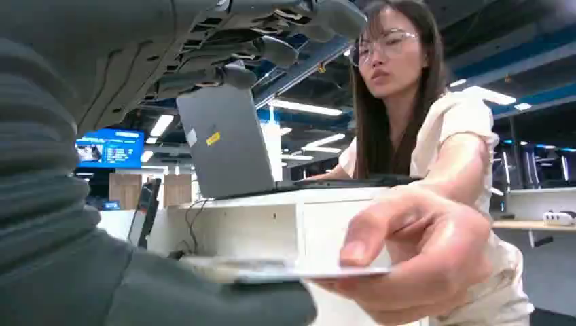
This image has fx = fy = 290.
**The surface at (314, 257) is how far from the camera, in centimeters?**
34.8 cm

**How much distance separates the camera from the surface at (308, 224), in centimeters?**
35.3 cm

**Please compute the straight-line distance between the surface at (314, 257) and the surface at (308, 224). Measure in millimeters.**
39 mm

